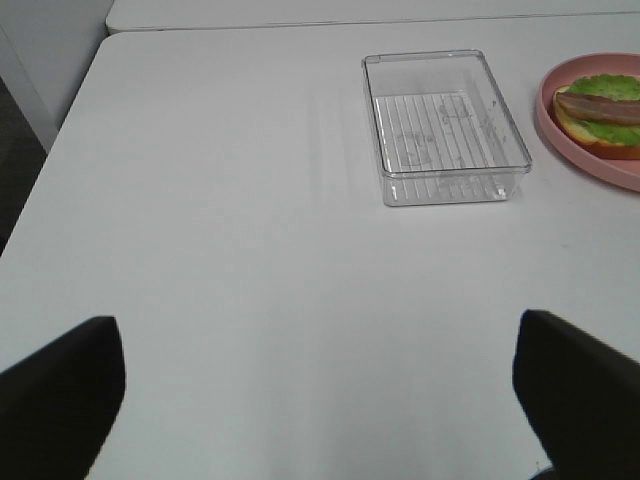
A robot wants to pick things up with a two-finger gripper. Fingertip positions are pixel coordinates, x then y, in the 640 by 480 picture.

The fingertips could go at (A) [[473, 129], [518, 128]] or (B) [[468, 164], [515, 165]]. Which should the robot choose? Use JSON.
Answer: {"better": "A", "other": "off_balance"}

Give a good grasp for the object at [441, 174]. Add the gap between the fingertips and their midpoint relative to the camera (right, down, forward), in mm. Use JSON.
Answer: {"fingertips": [[355, 130], [385, 128]], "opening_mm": 31, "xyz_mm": [55, -93, 519]}

